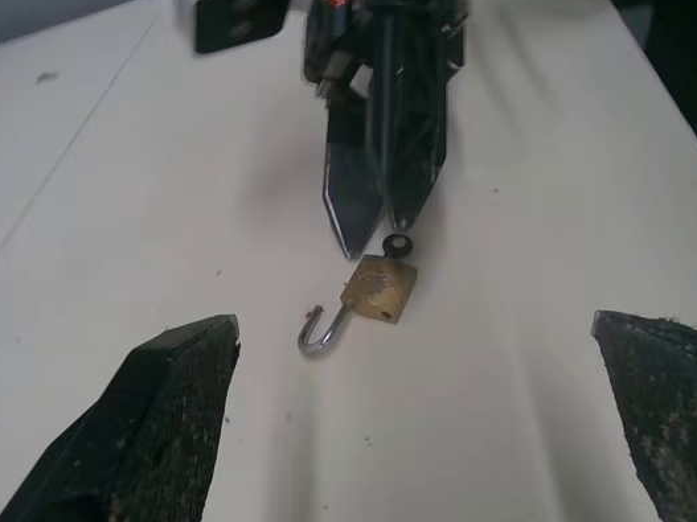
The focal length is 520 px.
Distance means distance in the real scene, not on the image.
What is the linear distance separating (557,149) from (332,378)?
0.13m

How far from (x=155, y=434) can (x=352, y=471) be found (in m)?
0.10

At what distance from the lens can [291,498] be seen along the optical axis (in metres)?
0.16

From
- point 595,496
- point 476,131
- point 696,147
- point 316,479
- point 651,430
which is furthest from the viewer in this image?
point 476,131

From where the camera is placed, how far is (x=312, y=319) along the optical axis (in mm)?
199

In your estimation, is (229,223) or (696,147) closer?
(696,147)

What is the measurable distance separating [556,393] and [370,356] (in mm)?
62

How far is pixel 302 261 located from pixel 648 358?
0.16 meters

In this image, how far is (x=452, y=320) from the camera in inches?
7.05

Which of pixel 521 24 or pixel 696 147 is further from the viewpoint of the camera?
pixel 521 24

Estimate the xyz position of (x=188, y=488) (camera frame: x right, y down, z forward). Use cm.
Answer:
(-2.3, 3.3, 7.4)

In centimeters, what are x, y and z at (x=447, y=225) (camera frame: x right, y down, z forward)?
(3.9, -1.4, 20.6)

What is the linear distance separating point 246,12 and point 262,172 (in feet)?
0.31

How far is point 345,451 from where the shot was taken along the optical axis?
16.2cm

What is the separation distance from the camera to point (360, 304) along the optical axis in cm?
19.3

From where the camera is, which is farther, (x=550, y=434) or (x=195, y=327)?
(x=550, y=434)

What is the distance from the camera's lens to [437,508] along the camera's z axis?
141 millimetres

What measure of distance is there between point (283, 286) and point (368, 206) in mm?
47

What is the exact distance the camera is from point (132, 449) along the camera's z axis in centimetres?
6.1

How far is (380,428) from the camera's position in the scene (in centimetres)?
16.3

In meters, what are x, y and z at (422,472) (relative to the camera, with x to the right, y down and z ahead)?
(0.022, 0.062, 0.149)

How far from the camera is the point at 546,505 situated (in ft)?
0.43

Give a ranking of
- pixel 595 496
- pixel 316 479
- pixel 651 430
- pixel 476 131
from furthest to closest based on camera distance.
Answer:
pixel 476 131 > pixel 316 479 > pixel 595 496 > pixel 651 430
